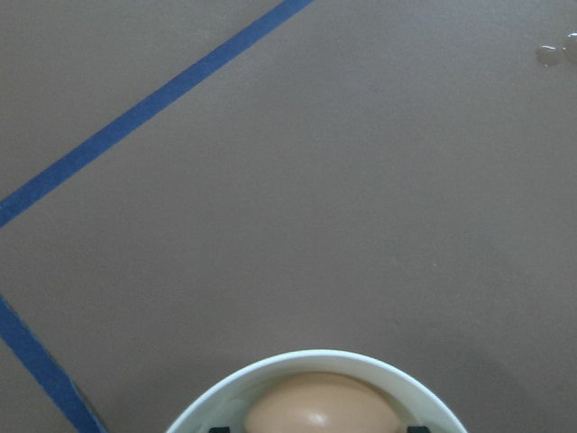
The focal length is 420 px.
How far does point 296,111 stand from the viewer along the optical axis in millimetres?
212

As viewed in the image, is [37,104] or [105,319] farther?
[37,104]

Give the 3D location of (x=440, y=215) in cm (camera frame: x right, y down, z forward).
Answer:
(7.5, -0.2, 20.7)

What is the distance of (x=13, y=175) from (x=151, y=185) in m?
0.059

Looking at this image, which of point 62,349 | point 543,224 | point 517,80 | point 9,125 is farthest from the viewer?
point 517,80

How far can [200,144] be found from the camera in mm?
200

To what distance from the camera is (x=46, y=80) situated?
197 millimetres

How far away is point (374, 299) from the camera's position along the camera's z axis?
0.627ft

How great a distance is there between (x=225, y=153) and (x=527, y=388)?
17.6 cm

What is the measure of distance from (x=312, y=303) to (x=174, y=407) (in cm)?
7.0

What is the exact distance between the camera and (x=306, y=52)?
222mm

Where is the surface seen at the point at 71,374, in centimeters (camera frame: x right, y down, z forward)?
(-8.6, 6.2, 16.6)

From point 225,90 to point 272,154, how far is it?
41mm

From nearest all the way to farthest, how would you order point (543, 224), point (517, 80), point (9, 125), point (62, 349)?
point (62, 349) → point (9, 125) → point (543, 224) → point (517, 80)

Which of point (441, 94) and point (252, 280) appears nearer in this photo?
point (252, 280)

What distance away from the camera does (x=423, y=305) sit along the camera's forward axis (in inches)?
7.62

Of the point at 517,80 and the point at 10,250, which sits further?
the point at 517,80

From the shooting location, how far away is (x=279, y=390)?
15.9 cm

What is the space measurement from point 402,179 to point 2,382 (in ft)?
0.635

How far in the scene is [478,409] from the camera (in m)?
0.184

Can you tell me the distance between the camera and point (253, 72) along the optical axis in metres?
0.214

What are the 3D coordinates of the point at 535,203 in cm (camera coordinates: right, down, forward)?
(12.7, -0.8, 21.7)

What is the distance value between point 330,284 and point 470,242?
0.074m
